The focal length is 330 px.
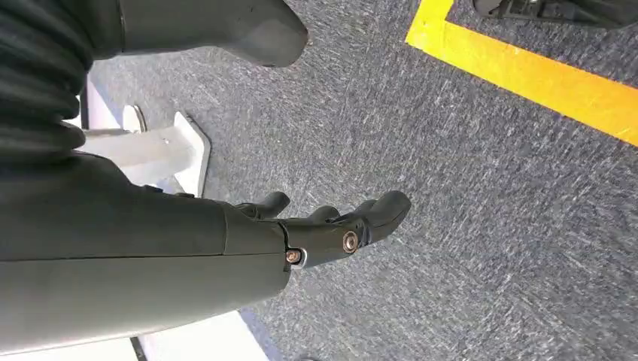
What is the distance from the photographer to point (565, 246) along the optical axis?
484 mm

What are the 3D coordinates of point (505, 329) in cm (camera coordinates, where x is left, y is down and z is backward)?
(-32.5, 25.8, -56.5)

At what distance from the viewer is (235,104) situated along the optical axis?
1.074m

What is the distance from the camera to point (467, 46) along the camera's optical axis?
0.542 metres

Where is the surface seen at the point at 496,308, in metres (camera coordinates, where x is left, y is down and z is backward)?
(-0.313, 0.223, -0.572)

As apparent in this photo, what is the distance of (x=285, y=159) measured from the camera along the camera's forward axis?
0.934 metres

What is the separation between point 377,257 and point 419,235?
127 mm

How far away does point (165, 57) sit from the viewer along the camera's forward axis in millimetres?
1432

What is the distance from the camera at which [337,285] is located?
853 millimetres

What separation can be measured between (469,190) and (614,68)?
0.829 feet

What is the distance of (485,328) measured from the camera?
23.23 inches

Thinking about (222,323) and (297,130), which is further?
(222,323)

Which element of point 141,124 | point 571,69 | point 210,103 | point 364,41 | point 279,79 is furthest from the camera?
point 141,124

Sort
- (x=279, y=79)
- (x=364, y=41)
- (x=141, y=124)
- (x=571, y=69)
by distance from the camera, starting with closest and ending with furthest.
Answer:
1. (x=571, y=69)
2. (x=364, y=41)
3. (x=279, y=79)
4. (x=141, y=124)

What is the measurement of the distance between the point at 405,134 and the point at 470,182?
153 millimetres

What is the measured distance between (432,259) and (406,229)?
0.259ft

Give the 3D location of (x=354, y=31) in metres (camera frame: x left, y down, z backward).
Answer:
(-0.076, -0.326, -0.700)

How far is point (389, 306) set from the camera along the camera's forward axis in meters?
0.742

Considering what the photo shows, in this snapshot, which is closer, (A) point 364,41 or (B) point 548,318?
(B) point 548,318

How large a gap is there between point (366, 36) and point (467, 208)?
0.404 m

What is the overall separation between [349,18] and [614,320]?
0.700m

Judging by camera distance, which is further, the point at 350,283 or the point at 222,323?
the point at 222,323

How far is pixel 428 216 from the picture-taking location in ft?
2.096
